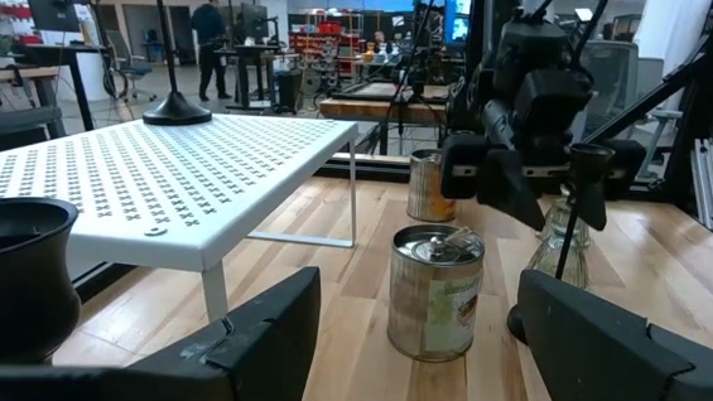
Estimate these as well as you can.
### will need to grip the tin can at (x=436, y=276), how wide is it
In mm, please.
69 millimetres.

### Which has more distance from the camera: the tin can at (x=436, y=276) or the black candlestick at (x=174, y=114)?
The black candlestick.

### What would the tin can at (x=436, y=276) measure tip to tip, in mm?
112 millimetres.

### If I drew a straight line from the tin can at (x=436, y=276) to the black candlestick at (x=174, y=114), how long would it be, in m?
0.330 metres.

